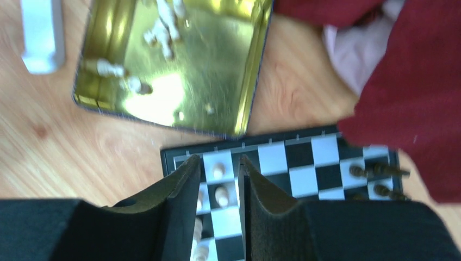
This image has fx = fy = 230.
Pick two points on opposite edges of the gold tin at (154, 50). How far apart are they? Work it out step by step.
Physical size ≈ 17.1 cm
Endpoints: (85, 37), (258, 71)
Size in pixels = √((258 - 85)² + (71 - 37)²) = 176 px
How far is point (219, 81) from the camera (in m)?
0.279
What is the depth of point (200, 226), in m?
0.257
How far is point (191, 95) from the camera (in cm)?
27.6
